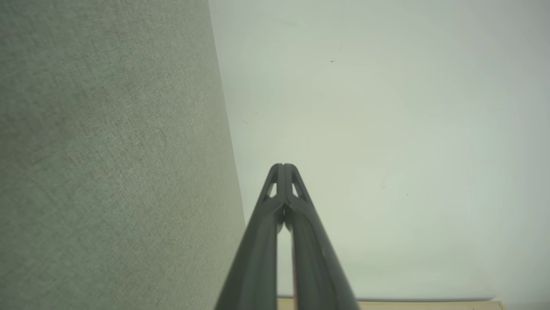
distance from camera to point <278, 119> in meters? Answer in JSON. -> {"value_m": 0.631}
quick q: point <81, 178> farther from cam than point <123, 289>? Answer in JSON. -> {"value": false}
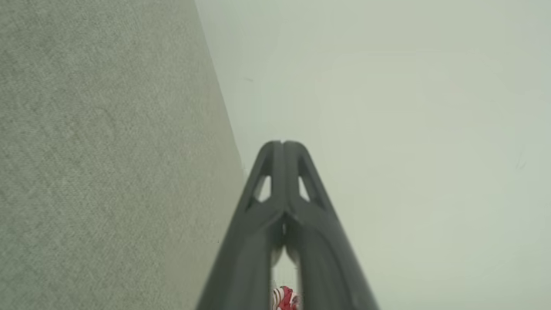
distance from camera to point <240, 119> in meters? Answer in JSON. -> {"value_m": 0.704}
quick q: point <187, 95> farther from cam than point <361, 77>? Answer in JSON. -> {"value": false}
